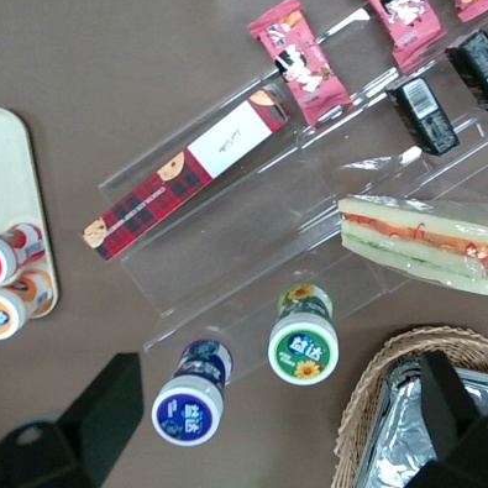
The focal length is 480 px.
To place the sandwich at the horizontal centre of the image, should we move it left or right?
Left
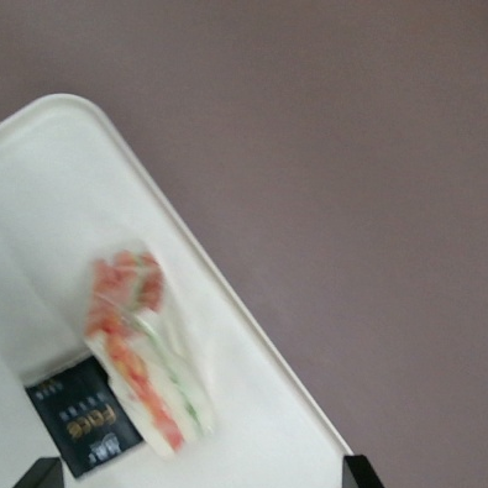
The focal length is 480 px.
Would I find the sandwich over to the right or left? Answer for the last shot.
Left
